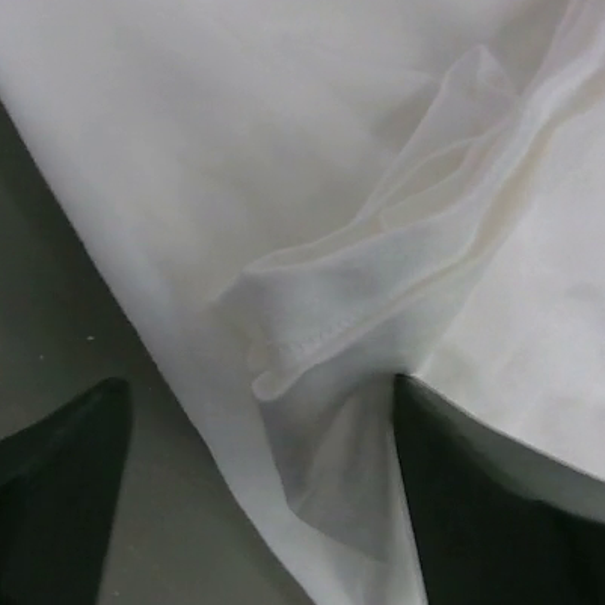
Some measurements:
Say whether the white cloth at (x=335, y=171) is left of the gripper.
no

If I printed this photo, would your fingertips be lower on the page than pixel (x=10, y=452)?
no

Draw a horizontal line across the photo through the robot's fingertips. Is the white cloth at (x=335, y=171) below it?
no

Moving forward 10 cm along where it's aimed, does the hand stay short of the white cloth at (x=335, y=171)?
no

